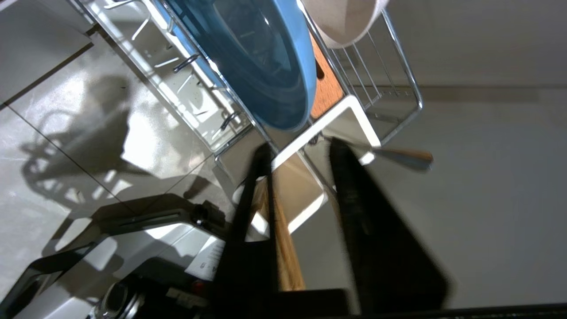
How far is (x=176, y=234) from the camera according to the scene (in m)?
0.618

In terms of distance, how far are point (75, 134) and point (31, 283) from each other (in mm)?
347

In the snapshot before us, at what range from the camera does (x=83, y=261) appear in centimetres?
56.7

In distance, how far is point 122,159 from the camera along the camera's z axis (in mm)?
767

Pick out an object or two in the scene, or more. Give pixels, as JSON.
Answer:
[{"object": "white utensil box", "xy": [350, 106]}]

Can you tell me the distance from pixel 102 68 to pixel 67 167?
0.880ft

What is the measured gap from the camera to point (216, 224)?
704mm

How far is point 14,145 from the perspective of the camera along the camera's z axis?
2.277 ft

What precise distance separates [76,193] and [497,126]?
3.015ft

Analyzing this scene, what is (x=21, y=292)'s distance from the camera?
542 millimetres

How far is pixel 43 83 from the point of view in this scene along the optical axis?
2.208 ft

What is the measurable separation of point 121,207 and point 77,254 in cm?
23.3

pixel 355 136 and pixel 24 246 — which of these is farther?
pixel 24 246

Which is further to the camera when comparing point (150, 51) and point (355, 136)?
point (150, 51)

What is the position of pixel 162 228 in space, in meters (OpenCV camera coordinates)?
(-0.246, 0.138, 0.606)

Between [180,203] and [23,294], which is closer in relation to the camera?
[23,294]

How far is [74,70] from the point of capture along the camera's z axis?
0.680 m

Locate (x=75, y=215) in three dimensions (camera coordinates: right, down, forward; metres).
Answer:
(-0.548, 0.145, 0.778)
